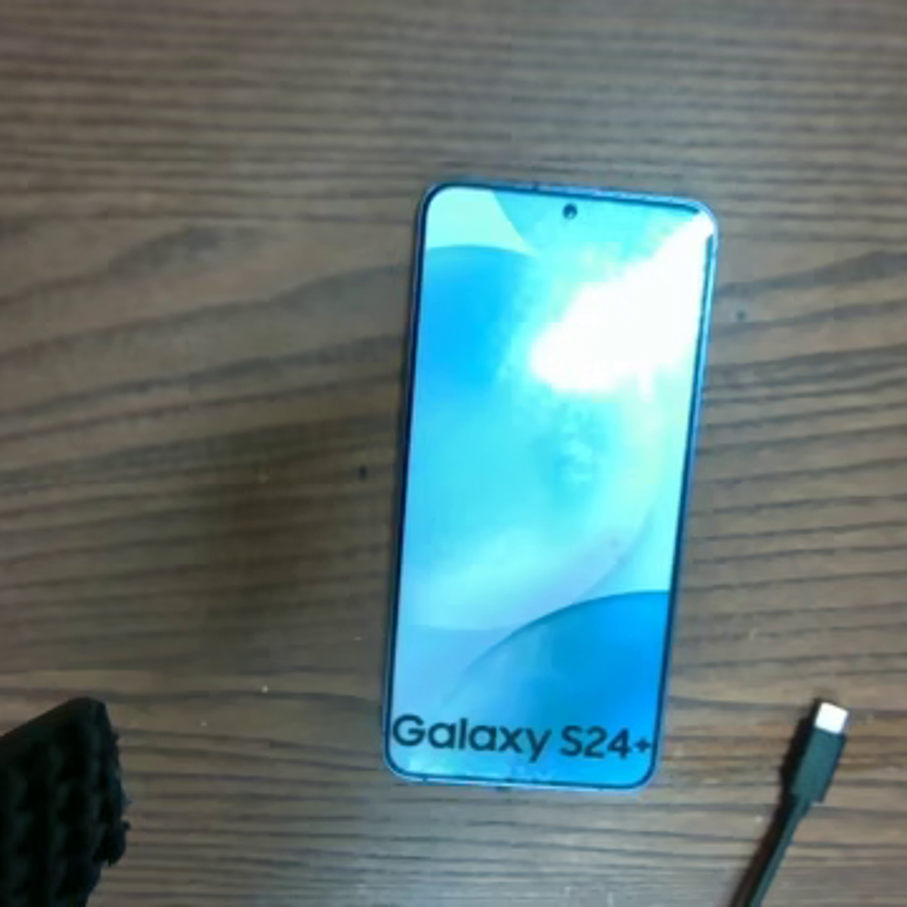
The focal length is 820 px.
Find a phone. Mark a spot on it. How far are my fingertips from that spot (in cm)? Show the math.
Where the fingertips would meet: at (505, 745), depth ≈ 9.5 cm
Phone: at (565, 273), depth ≈ 20.6 cm
Forward = object depth − fingertip depth = 20.6 − 9.5 = 11.1 cm
Right of the fingertips ≈ 1.4 cm
Down from the fingertips ≈ -7.9 cm
Straight-line distance = √(forward² + right² + down²) = √(11.1² + 1.4² + (-7.9)²) = 13.7 cm
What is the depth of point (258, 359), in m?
0.21
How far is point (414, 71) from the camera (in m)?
0.21
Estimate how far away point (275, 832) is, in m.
0.23
